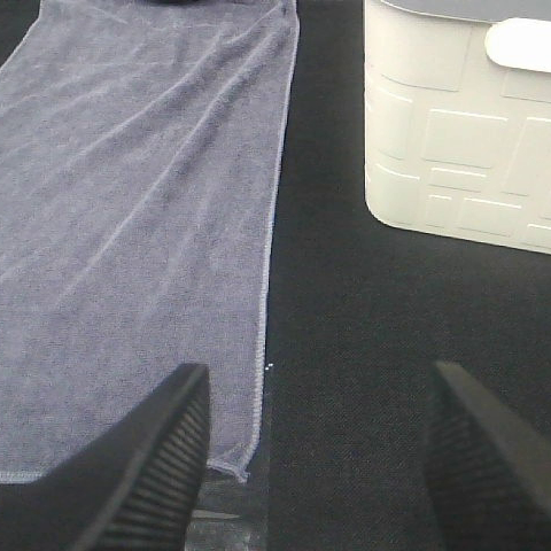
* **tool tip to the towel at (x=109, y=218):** 395 mm
